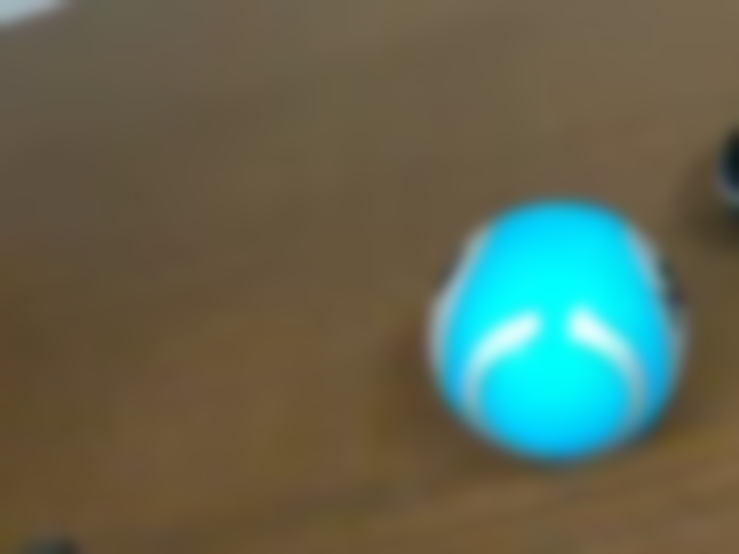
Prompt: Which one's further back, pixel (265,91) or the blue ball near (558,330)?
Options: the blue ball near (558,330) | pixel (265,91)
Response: pixel (265,91)

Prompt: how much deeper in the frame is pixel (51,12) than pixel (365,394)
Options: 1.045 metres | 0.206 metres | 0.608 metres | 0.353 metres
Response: 0.353 metres

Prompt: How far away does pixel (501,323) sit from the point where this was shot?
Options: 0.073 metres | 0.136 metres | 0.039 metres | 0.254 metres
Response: 0.254 metres

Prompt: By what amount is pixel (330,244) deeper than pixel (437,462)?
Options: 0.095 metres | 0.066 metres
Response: 0.095 metres

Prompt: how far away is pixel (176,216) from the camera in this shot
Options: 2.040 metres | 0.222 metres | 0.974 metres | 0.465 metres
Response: 0.465 metres

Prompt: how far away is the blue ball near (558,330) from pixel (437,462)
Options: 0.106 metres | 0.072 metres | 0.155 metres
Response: 0.072 metres

